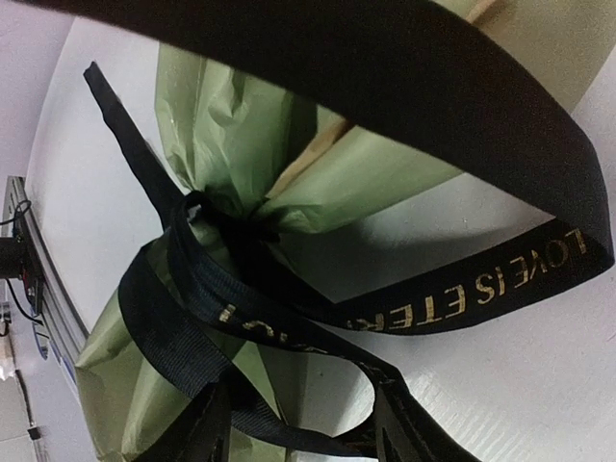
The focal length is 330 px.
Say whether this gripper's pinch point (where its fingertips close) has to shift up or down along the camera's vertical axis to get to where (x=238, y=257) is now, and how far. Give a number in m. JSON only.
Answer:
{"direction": "up", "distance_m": 0.043}

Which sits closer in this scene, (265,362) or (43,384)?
(265,362)

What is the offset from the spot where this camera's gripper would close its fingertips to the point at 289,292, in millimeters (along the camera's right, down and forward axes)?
(-6, -33, 6)

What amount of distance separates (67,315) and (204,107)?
338 millimetres

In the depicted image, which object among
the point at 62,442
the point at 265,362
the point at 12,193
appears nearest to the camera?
the point at 265,362

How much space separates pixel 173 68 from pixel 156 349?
99mm

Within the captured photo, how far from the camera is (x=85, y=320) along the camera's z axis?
0.288 m

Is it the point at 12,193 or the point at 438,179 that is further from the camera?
the point at 12,193

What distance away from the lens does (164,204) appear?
0.672 feet

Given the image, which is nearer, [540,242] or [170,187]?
[540,242]

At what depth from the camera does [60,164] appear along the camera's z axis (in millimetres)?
340

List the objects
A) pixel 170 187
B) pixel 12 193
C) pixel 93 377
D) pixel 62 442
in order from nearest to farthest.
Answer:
1. pixel 93 377
2. pixel 170 187
3. pixel 62 442
4. pixel 12 193

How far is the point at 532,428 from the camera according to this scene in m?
0.094

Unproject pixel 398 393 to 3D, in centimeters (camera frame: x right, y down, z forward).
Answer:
(2.7, 4.5, 8.3)

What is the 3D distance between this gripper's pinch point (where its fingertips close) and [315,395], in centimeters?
5.9

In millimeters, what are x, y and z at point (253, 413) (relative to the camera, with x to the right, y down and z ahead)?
(-15, 57, 92)

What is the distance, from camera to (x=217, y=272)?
8.9 centimetres

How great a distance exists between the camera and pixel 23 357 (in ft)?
1.583

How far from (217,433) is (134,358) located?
8.5cm

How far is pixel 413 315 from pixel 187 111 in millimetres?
103

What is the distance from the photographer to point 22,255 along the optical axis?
0.372 meters

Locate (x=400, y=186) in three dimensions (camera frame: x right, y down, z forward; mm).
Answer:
(27, -12, 86)

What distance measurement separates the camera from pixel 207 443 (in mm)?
66

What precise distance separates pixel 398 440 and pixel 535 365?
0.216ft

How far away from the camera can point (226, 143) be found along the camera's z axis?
0.094 meters

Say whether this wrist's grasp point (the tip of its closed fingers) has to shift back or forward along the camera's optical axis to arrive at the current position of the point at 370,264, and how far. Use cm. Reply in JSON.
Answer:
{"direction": "forward", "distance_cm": 3.9}

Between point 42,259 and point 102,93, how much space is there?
0.243 m
